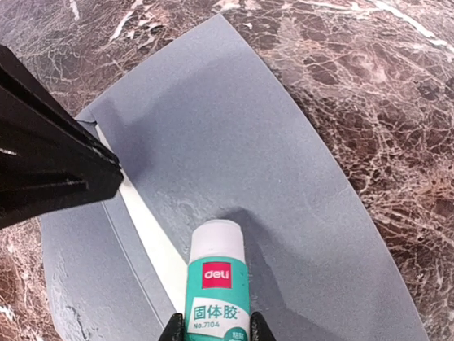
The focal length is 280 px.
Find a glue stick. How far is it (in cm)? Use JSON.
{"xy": [216, 291], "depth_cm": 8.3}
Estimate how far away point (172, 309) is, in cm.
12.2
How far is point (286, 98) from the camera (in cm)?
12.4
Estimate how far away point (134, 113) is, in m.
0.146
